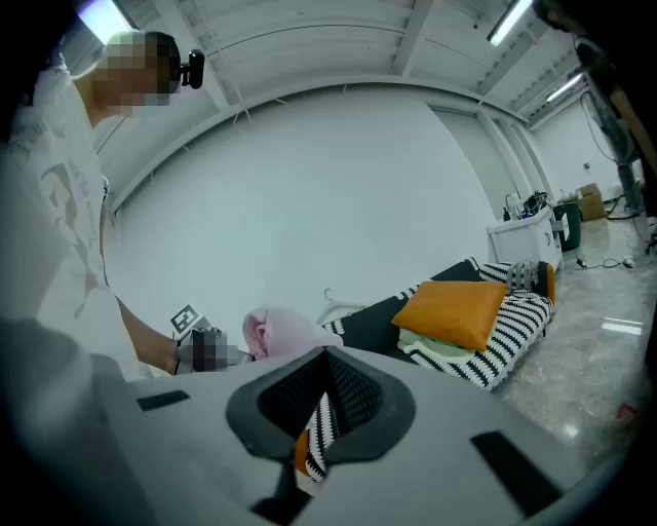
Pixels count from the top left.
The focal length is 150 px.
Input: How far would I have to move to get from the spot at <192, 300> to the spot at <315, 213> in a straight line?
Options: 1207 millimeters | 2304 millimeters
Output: 1207 millimeters
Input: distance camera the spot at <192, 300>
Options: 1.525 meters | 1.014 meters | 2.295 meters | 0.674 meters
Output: 1.014 meters
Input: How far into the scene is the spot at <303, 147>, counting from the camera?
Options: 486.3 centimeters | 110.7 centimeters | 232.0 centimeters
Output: 110.7 centimeters
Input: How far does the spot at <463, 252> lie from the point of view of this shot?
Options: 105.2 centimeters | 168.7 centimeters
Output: 105.2 centimeters
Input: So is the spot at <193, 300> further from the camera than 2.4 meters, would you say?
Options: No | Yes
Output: No
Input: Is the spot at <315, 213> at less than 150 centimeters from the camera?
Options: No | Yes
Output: Yes
